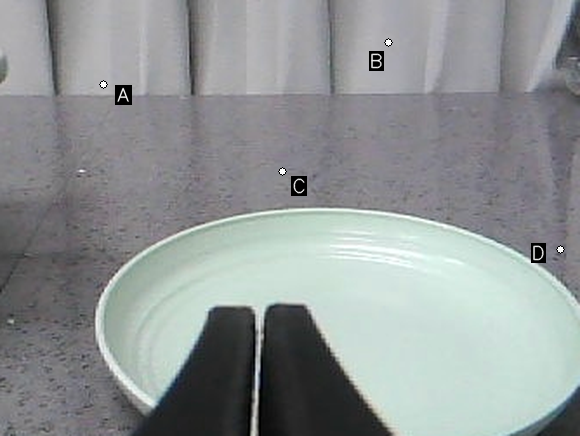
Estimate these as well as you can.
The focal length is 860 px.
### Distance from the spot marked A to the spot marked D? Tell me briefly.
Best guess: 46.1 cm.

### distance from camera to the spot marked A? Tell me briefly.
It's roughly 78.4 cm from the lens.

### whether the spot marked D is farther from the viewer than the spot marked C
No

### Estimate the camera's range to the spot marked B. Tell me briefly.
That's 78.2 cm.

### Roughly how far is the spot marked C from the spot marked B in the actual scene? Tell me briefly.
Approximately 24.5 cm.

